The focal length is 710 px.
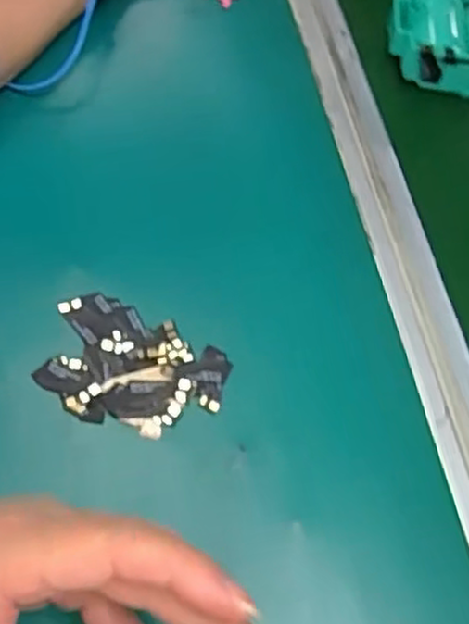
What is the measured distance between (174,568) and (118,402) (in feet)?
0.537

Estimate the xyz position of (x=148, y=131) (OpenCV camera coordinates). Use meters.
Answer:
(-0.067, -0.142, 0.538)

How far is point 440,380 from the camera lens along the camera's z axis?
413 millimetres

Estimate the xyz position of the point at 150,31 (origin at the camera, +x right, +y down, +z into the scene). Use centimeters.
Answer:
(-6.4, -21.3, 52.0)

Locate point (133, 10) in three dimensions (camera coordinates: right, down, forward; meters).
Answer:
(-0.077, -0.228, 0.514)

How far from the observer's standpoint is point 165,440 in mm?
373

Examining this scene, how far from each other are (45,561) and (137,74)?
39.3 cm

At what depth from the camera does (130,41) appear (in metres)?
0.516

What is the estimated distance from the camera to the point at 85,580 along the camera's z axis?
0.226 m

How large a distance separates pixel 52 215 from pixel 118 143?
0.244 ft

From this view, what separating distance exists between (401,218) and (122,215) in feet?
0.707

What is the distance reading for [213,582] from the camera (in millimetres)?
220

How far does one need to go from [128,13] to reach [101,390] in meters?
0.298

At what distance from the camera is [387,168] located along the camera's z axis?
47.0 centimetres

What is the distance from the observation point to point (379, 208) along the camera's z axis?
458mm

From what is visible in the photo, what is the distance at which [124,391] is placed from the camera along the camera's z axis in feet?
1.244

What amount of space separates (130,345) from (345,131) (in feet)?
0.695

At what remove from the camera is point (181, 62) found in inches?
20.91
